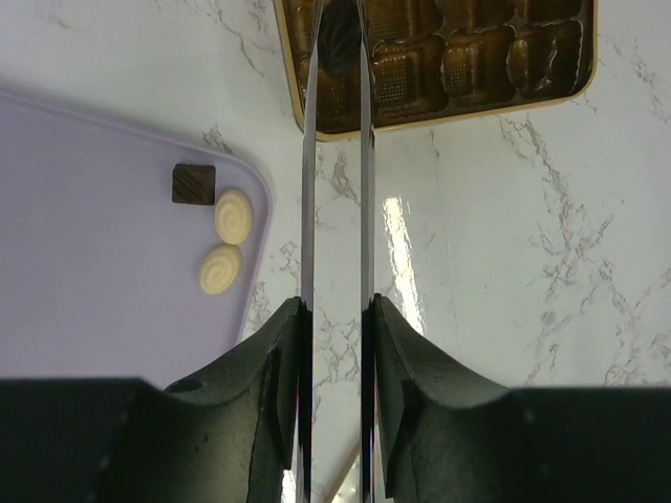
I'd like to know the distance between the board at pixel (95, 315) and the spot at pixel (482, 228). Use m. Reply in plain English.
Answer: Straight-line distance, the board at pixel (95, 315) to the spot at pixel (482, 228): 0.297 metres.
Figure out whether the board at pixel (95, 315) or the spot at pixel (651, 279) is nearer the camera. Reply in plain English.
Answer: Of the spot at pixel (651, 279) and the board at pixel (95, 315), the camera is closer to the board at pixel (95, 315).
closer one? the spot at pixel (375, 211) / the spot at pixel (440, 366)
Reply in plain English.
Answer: Comparing the spot at pixel (375, 211) with the spot at pixel (440, 366), the nearer to the camera is the spot at pixel (440, 366).
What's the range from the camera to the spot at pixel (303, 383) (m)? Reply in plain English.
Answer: From the viewpoint of this photo, the spot at pixel (303, 383) is 0.129 metres away.
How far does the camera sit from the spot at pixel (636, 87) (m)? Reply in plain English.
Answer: In this image, the depth of the spot at pixel (636, 87) is roughly 0.309 metres.
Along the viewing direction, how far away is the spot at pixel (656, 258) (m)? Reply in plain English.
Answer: Looking through the camera, the spot at pixel (656, 258) is about 0.348 metres away.
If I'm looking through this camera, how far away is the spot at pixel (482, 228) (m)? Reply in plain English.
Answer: The spot at pixel (482, 228) sits 0.321 metres from the camera.
